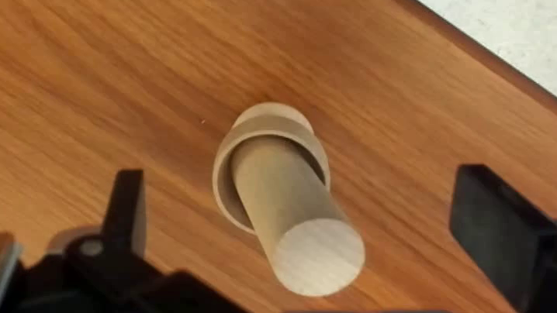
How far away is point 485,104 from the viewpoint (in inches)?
12.16

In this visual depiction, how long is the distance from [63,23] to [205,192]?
121mm

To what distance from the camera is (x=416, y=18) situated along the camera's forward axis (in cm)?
29.7

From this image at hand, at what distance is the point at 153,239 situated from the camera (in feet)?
1.075

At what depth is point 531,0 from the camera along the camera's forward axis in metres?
1.081

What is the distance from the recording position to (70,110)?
1.002ft

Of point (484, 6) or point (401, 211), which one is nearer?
point (401, 211)

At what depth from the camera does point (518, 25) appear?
3.599 feet

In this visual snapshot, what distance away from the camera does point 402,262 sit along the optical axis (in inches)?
13.05

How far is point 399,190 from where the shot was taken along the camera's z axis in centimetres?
32.2

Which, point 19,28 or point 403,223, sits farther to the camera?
point 403,223

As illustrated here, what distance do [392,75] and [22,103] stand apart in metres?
0.203

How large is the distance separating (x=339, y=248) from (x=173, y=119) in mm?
141

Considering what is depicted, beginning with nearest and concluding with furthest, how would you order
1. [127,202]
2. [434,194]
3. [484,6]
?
[127,202] < [434,194] < [484,6]

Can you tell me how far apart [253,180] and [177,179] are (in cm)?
9.2

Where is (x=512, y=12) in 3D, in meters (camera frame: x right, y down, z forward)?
(0.422, -0.264, 1.090)

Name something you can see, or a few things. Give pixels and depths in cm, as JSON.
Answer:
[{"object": "block", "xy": [284, 186], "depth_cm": 22.3}]

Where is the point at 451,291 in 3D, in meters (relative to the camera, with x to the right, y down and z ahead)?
(0.094, 0.075, 0.337)
